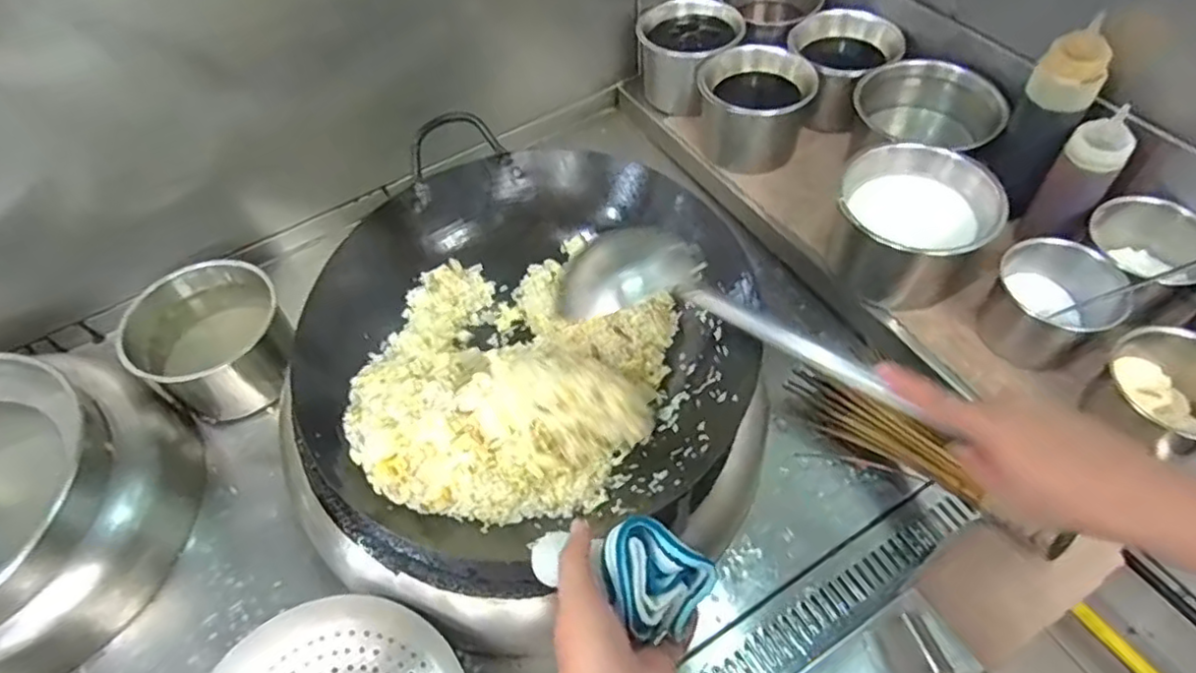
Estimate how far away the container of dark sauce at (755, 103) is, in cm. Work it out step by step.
Opposite edges: (754, 43), (754, 174)
True size: about 18.2 cm
Size in the image = 174 - 43 = 131 px
Focal length: about 660 px
Distance from the camera = focal length * true size / size in the image = 660 * 18.2 / 131 = 91.7 cm
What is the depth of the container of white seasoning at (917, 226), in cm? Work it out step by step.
Opposite edges: (832, 227), (1005, 226)
True size: about 20.1 cm
Size in the image = sqrt((1005 - 832)^2 + (227 - 226)^2) = 173 px
Distance from the camera = focal length * true size / size in the image = 660 * 20.1 / 173 = 76.7 cm
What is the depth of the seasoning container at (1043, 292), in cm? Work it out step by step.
Opposite edges: (980, 305), (1134, 305)
True size: about 16.7 cm
Size in the image = 1134 - 980 = 154 px
Distance from the camera = focal length * true size / size in the image = 660 * 16.7 / 154 = 71.6 cm
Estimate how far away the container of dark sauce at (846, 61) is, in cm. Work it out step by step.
Opposite edges: (843, 8), (843, 132)
True size: about 18.1 cm
Size in the image = 132 - 8 = 124 px
Distance from the camera = focal length * true size / size in the image = 660 * 18.1 / 124 = 96.3 cm
